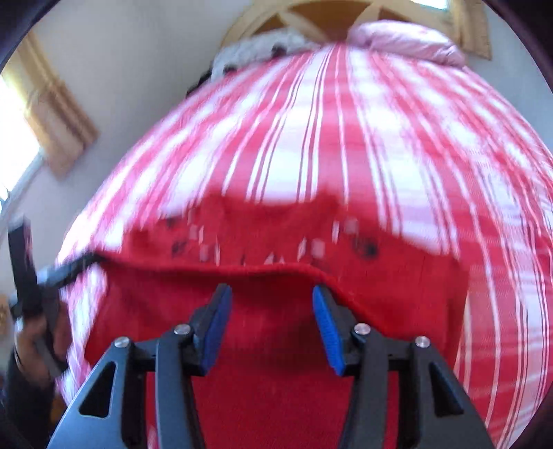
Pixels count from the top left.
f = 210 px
the spot at pixel (314,199) depth from viewpoint: 22.5 cm
the spot at pixel (351,173) depth value: 24.6 cm
the spot at pixel (332,245) camera depth: 19.6 cm
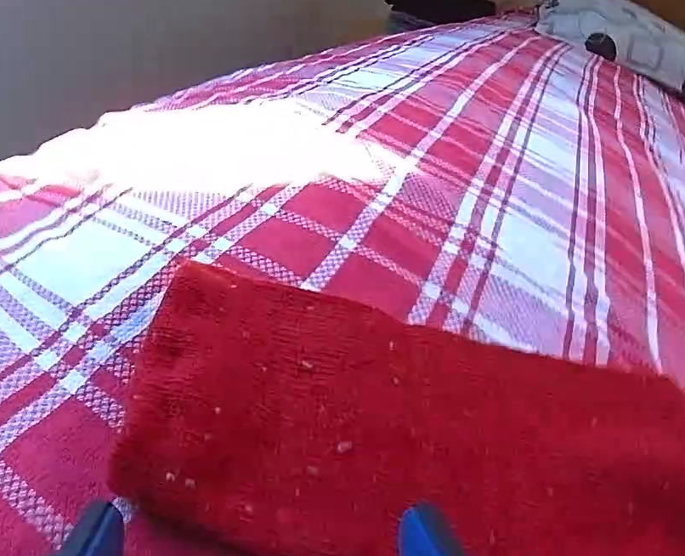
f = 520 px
the spot at pixel (451,188) depth from viewpoint: 28.6 cm
the spot at pixel (203,374) depth value: 13.7 cm
the spot at pixel (2,372) camera depth: 13.5 cm
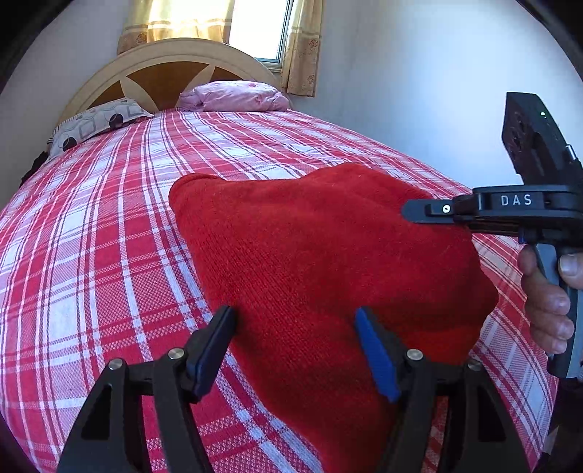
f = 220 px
the spot at pixel (384,368) depth from viewpoint: 7.2 cm
the spot at pixel (369,227) depth value: 15.4 cm
the spot at pixel (177,152) camera depth: 42.1 cm
